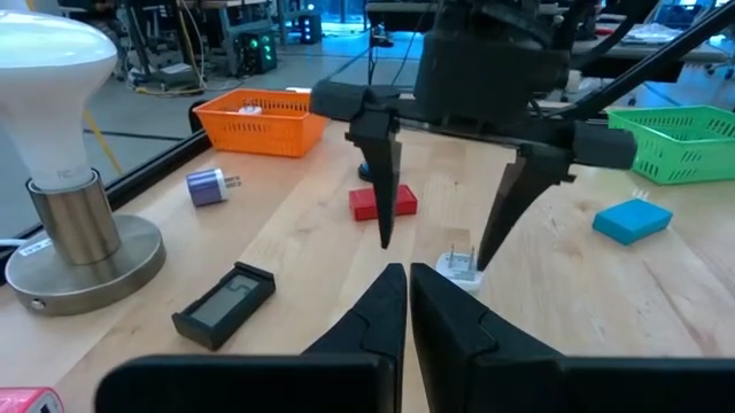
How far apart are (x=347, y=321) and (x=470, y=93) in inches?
5.13

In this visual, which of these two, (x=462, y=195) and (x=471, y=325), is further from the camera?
(x=462, y=195)

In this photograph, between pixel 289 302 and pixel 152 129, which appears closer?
pixel 289 302

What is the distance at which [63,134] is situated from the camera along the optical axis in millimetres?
229

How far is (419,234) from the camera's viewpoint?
0.337m

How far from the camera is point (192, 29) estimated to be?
146.21 inches

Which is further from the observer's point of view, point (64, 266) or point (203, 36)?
point (203, 36)

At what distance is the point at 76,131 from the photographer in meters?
0.236

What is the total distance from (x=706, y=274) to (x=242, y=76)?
4.105m

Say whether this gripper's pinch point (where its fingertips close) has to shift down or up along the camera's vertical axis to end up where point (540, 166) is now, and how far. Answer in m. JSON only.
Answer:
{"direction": "up", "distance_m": 0.043}

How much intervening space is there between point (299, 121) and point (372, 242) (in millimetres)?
197

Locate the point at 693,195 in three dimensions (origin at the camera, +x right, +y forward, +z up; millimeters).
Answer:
(348, 397, 17)

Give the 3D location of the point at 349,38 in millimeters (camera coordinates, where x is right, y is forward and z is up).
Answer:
(-292, 5239, 2442)

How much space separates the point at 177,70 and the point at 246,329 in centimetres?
413.9

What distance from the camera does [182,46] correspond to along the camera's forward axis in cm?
373.8

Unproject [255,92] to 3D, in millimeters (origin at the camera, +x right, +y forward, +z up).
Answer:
(-168, 542, 174)

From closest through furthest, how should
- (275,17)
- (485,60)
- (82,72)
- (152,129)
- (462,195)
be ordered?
(485,60) < (82,72) < (462,195) < (152,129) < (275,17)

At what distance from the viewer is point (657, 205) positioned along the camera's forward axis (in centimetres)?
34.6

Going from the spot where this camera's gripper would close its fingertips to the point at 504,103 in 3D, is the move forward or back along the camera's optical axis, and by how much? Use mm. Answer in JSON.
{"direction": "forward", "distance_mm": 53}

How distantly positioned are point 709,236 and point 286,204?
396 mm

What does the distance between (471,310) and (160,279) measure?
0.923ft

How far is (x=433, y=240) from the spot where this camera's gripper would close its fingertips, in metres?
0.225

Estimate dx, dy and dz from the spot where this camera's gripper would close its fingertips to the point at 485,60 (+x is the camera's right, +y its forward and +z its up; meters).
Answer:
(0.039, 0.048, 0.083)

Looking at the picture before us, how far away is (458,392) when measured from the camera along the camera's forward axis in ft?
0.217

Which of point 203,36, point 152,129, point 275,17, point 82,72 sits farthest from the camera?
point 275,17

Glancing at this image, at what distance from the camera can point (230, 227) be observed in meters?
0.345

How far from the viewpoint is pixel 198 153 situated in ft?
1.589
